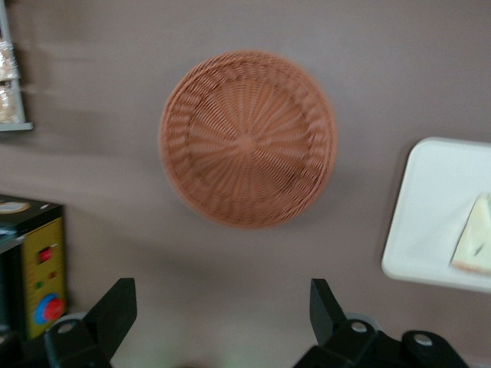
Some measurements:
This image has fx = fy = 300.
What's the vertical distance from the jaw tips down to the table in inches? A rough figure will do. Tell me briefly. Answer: The drop is 16 in.
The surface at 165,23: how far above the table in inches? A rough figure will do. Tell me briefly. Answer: It's 0 in up.
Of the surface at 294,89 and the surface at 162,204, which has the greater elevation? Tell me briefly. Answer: It's the surface at 294,89.
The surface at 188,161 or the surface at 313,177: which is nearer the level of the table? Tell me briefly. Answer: It's the surface at 188,161.
